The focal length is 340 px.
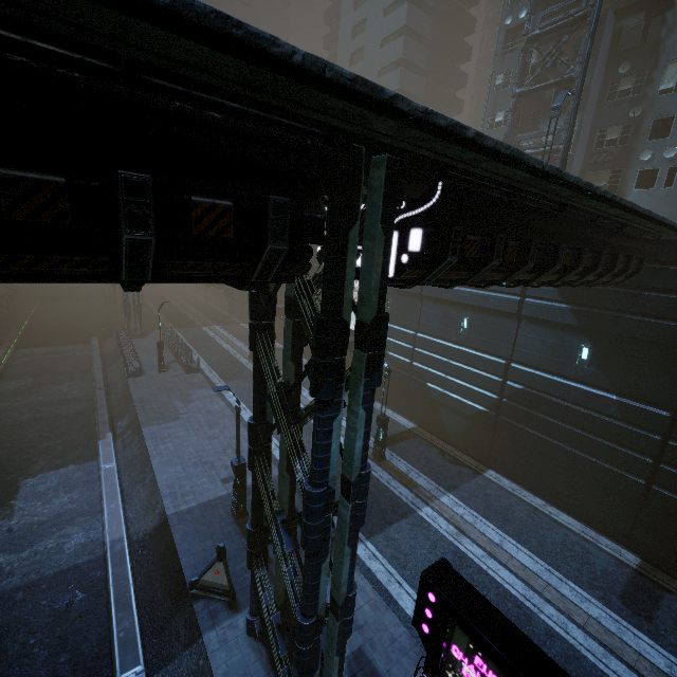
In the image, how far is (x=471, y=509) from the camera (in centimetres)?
1500

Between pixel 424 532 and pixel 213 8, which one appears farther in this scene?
pixel 424 532

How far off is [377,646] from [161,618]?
6708 millimetres

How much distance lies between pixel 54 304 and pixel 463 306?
199 feet

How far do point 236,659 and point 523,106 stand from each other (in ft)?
129

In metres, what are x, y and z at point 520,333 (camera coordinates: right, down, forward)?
(8.71, -0.23, 16.16)

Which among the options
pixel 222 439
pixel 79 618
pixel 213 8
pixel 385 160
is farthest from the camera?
pixel 222 439

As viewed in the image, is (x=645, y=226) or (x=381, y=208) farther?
(x=645, y=226)

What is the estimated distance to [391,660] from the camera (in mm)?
9219

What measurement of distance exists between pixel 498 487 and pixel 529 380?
18.0 ft

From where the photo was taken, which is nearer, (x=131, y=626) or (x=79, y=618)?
(x=131, y=626)

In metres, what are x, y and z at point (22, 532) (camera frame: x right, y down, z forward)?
(-12.47, 7.67, 13.37)

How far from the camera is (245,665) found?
29.0ft

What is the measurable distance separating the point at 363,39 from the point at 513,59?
2272cm

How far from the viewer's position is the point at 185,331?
38969 millimetres

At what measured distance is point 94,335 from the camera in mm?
36000

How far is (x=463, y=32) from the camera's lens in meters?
42.9

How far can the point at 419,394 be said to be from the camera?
71.1 ft

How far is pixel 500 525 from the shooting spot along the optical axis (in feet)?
46.7

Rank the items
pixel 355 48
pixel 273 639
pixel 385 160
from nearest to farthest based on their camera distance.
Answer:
pixel 385 160
pixel 273 639
pixel 355 48

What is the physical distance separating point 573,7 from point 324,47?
35.4 meters

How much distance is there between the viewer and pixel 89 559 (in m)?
12.5

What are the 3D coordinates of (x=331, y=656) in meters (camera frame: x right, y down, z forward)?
(-0.15, 7.04, 7.49)
